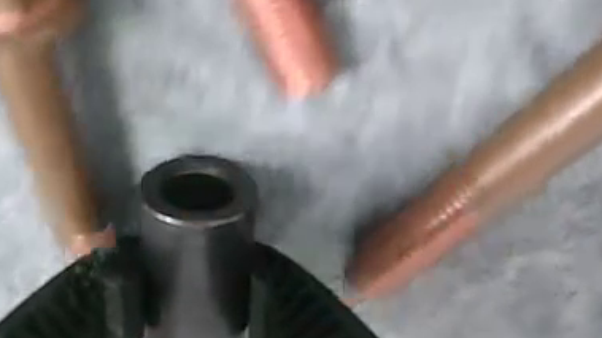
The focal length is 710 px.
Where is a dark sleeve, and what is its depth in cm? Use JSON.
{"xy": [197, 226], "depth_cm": 10.0}
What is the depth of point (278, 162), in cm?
11.4
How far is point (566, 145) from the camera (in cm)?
9.4
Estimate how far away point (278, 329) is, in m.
0.10
